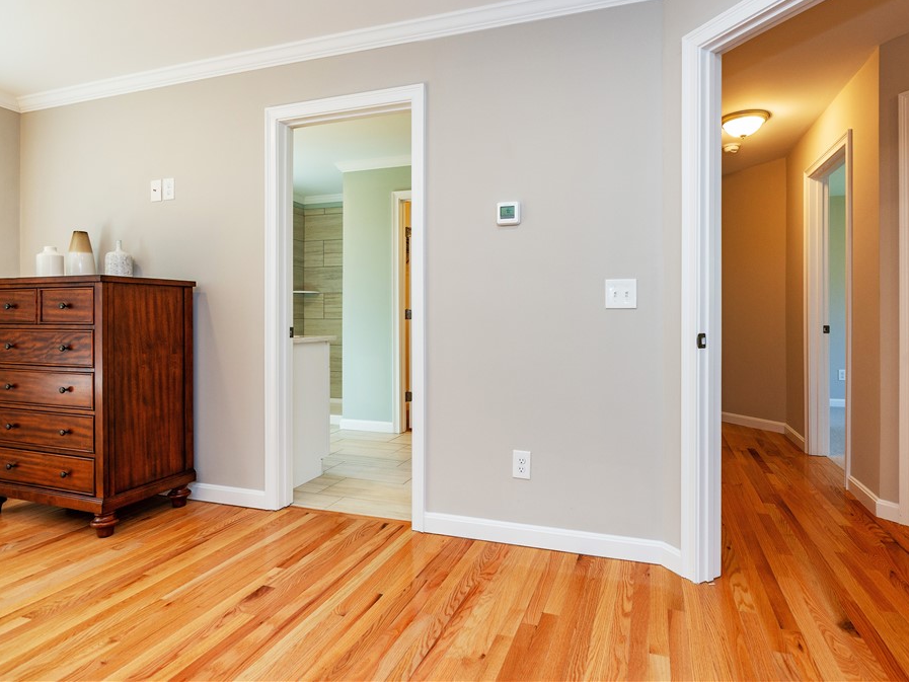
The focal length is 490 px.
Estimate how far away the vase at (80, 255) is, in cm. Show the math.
Endpoints: (80, 230), (80, 275)
Real size ≈ 23.8 cm
Apparent size = 275 - 230 = 45 px
Distance = focal length * real size / apparent size = 490 * 23.8 / 45 = 259.2 cm
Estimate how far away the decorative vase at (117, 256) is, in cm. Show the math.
Endpoints: (119, 240), (119, 276)
Real size ≈ 19.1 cm
Apparent size = 276 - 240 = 36 px
Distance = focal length * real size / apparent size = 490 * 19.1 / 36 = 260.0 cm
